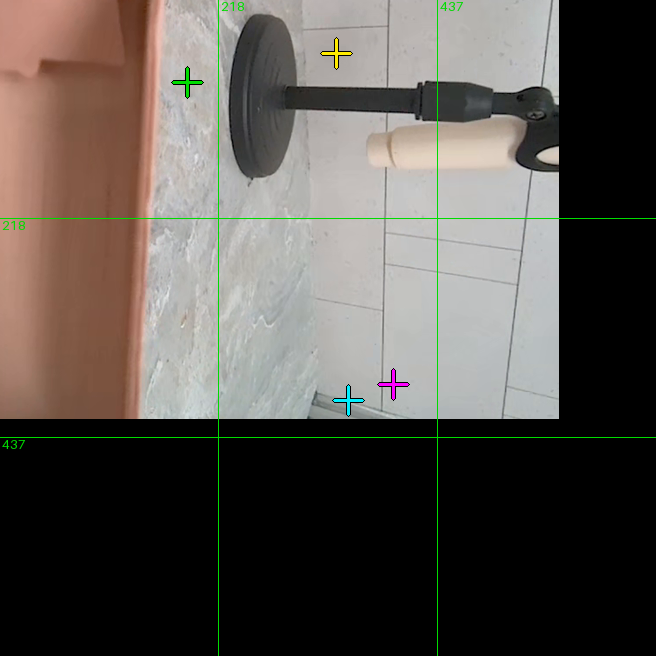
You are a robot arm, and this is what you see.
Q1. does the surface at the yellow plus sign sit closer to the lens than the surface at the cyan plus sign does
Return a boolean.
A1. true

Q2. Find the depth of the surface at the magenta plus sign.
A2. roughly 31.2 in

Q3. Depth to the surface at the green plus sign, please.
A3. roughly 13.2 in

